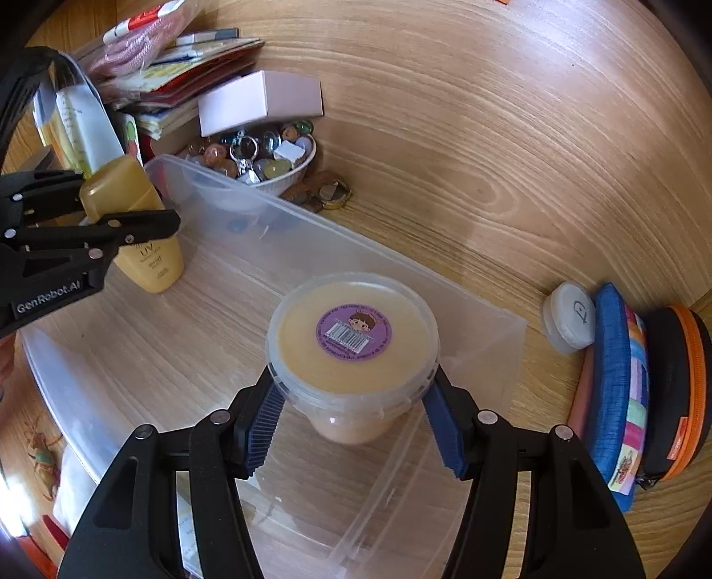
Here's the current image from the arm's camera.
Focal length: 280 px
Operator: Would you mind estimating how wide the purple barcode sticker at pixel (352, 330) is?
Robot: 2.8 cm
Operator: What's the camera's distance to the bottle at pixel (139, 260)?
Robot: 13.8 cm
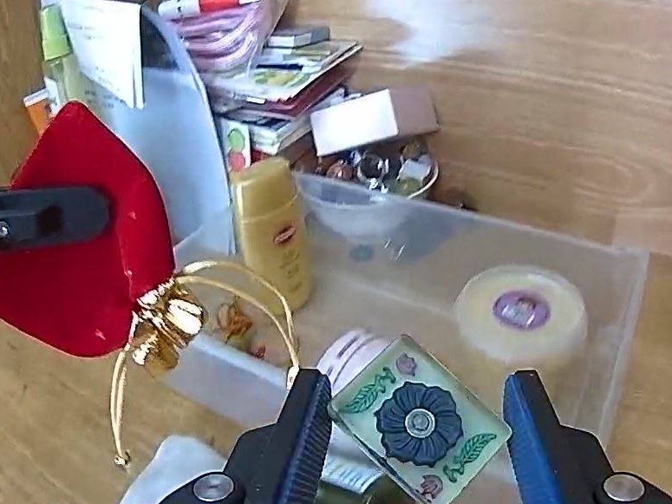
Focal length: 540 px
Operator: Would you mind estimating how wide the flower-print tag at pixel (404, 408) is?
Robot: 3.4 cm
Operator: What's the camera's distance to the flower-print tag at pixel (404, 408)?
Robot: 11.4 cm
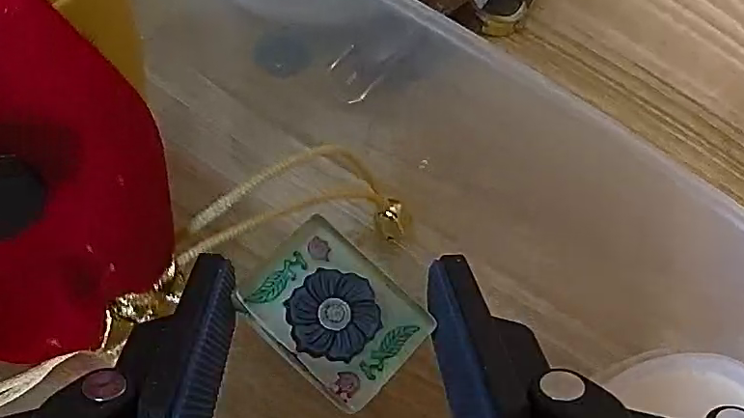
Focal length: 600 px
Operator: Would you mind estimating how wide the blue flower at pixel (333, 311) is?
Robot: 1.9 cm
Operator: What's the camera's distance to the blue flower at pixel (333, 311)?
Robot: 11.3 cm
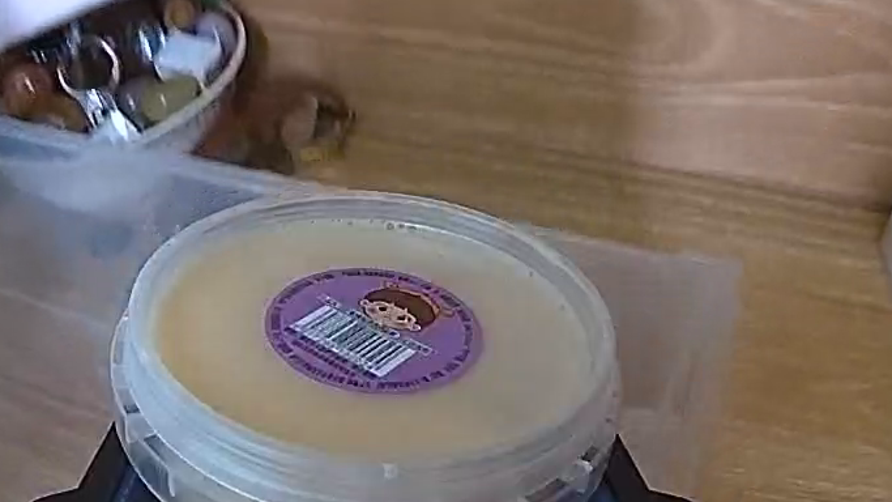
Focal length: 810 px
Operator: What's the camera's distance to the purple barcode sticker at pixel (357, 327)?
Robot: 10.4 cm
